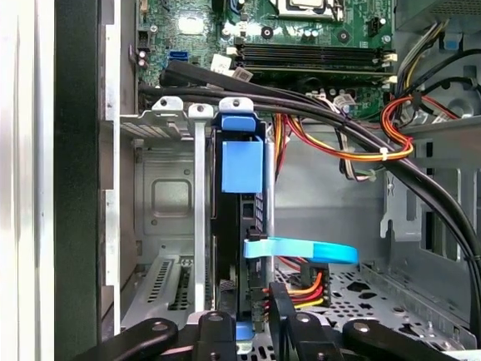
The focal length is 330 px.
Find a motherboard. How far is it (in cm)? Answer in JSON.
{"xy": [304, 24], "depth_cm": 31.5}
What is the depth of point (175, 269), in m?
0.279
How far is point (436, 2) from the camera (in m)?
0.276
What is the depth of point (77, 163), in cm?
14.4
